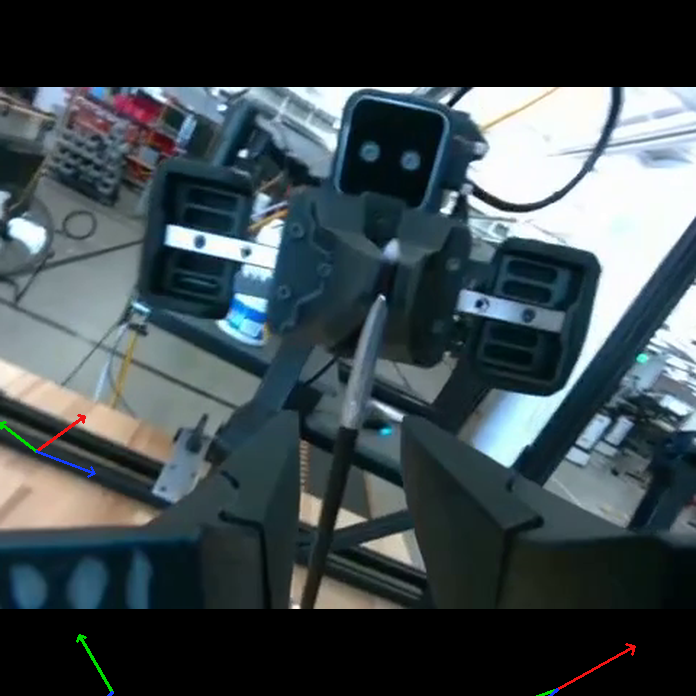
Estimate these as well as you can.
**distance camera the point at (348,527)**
about 0.659 m

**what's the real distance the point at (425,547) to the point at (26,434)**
about 0.652 m

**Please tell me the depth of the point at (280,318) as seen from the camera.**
about 0.181 m

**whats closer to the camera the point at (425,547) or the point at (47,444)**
the point at (425,547)

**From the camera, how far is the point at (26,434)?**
about 0.573 m

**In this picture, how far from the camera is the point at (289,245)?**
about 0.178 m

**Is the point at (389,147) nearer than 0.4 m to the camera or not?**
yep

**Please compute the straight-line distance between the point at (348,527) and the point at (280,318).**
about 0.547 m

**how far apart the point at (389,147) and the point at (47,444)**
about 0.590 m

